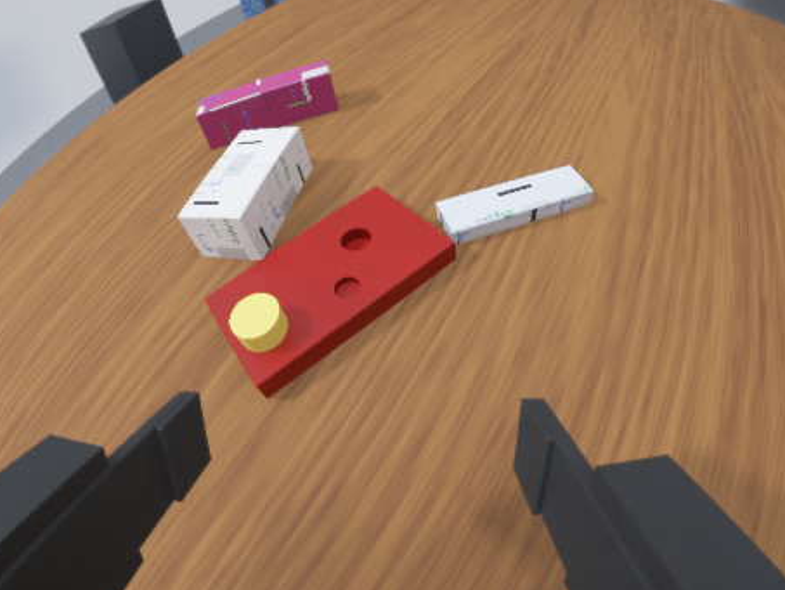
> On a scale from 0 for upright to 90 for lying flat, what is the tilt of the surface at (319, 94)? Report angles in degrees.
0°
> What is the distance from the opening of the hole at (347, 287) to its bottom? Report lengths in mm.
4 mm
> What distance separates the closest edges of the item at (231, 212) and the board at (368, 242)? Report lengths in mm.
11 mm
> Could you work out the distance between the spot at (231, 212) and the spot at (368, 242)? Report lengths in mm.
70 mm
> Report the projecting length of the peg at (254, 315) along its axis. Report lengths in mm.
11 mm
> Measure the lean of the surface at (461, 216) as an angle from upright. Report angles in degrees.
90°
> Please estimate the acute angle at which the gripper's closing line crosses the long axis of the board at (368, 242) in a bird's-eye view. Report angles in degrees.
39°
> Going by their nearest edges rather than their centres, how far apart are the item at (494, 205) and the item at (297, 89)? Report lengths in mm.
148 mm
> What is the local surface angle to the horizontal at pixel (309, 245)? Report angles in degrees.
0°
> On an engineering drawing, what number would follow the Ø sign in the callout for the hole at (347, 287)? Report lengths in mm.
12 mm
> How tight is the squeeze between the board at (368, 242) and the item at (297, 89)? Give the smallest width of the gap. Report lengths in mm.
120 mm
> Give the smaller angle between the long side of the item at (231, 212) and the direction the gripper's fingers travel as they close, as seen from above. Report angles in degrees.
78°
